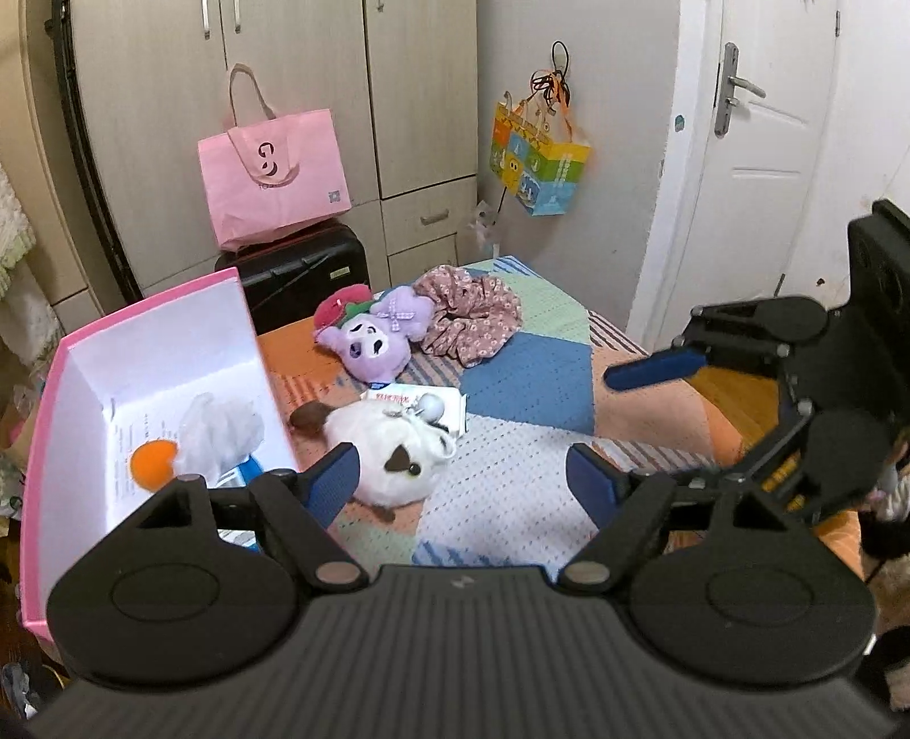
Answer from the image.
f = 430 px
Look at the purple plush toy. Is the pink paper bag located at [273, 178] closer to the camera than that, or farther?
Answer: farther
For the orange ball, the stationary target, which direction must the purple plush toy be moved horizontally in the image?
Answer: left
The direction from the purple plush toy to the orange ball in the image: down or up?
Answer: down
From the camera's view, compared with the orange ball, is the white plush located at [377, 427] right or left?
Answer: right
which direction does the pink paper bag located at [273, 178] have to move sideways to be centered in the pic?
Answer: right
If the pink paper bag located at [273, 178] stays put, does the orange ball need a nudge closer to the camera or farther from the camera to meet it?
Answer: farther
The orange ball stays where it is. Does the pink paper bag located at [273, 178] need to move up or down in the image to get there?
Answer: down
